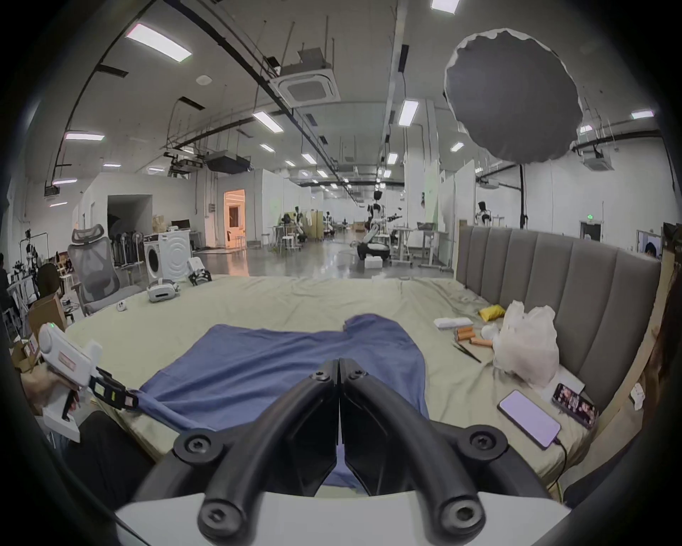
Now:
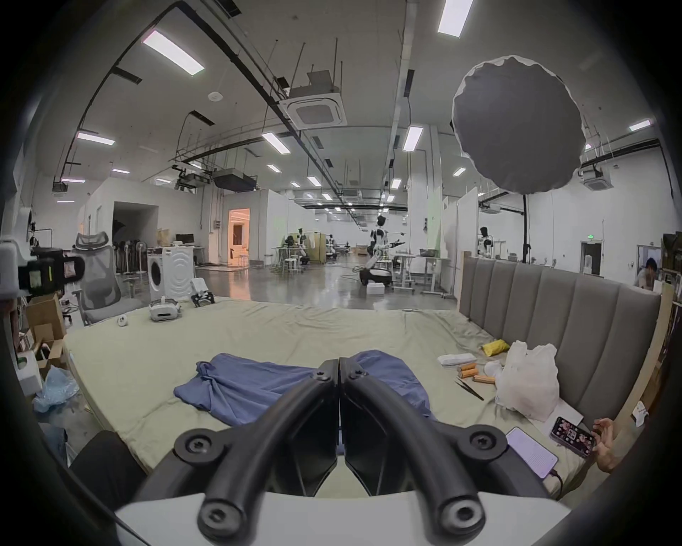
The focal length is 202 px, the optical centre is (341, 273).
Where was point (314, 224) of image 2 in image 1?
[311, 201]
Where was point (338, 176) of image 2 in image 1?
[333, 153]
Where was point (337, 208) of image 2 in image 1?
[333, 185]
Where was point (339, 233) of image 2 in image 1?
[336, 210]
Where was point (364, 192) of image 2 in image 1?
[360, 168]
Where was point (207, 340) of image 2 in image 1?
[204, 314]
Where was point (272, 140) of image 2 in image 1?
[264, 120]
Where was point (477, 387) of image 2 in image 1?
[474, 350]
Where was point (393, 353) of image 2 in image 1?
[388, 317]
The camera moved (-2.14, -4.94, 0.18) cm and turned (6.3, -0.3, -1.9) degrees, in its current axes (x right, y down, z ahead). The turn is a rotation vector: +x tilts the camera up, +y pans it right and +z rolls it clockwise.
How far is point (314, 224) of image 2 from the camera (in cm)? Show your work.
Match in image 1: (311, 201)
Lens distortion: small
Corrected for the turn = (311, 201) rotated by (-6.3, 0.3, 1.9) degrees = (315, 224)
Shift in x = 315 - 314 = 1 px, too small to triangulate
Estimated depth ~ 760.4 cm
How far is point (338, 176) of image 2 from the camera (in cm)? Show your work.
Match in image 1: (333, 153)
Lens distortion: too large to triangulate
Estimated depth ~ 772.5 cm
